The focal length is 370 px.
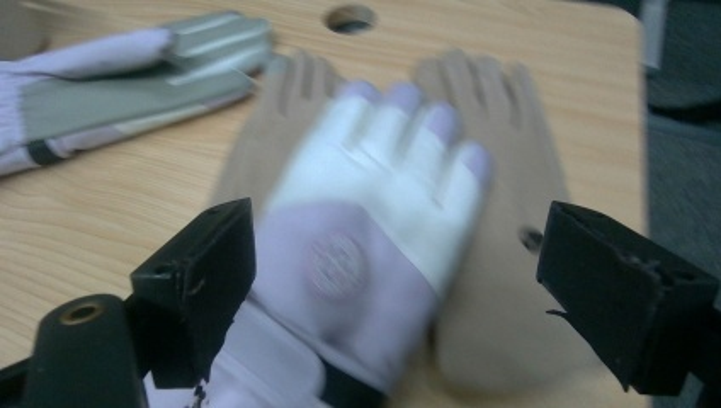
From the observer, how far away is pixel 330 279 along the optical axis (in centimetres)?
17.0

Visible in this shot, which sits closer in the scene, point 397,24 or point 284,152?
point 284,152

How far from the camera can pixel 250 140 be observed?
0.897 ft

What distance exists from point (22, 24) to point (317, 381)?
15.83 inches

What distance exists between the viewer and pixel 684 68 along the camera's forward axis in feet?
3.911

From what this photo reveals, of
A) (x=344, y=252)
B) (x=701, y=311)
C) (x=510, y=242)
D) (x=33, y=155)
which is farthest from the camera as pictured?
(x=33, y=155)

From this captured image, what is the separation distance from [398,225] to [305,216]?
4.7cm

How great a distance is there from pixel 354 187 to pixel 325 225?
27mm

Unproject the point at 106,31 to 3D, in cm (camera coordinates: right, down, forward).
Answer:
(-25.0, -17.0, 36.1)

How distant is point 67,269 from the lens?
22.6 centimetres

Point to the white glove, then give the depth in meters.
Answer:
(383,204), 0.192 meters

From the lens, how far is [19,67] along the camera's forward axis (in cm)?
27.6

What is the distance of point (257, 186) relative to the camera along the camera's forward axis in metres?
0.251

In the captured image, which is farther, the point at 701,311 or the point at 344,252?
the point at 344,252

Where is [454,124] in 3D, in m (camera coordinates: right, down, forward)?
(0.062, -0.051, 0.240)

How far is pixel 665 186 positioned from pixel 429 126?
1.060 meters

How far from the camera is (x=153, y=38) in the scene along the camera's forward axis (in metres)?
0.252

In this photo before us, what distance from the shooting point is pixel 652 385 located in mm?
66
